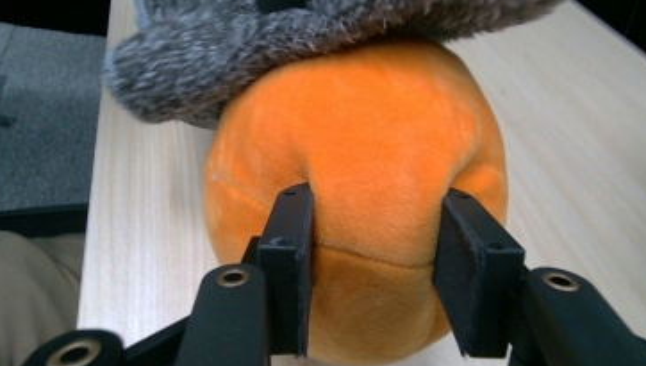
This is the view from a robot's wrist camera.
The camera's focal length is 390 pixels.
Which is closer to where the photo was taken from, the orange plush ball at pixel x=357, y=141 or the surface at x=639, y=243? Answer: The orange plush ball at pixel x=357, y=141.
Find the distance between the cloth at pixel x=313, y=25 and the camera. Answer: 9.4 cm.
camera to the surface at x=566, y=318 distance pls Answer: 5.7 cm.
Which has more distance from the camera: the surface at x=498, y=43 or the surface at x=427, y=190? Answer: The surface at x=498, y=43.
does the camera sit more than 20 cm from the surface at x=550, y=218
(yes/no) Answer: Yes.
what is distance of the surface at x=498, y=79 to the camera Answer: 38.1 cm.
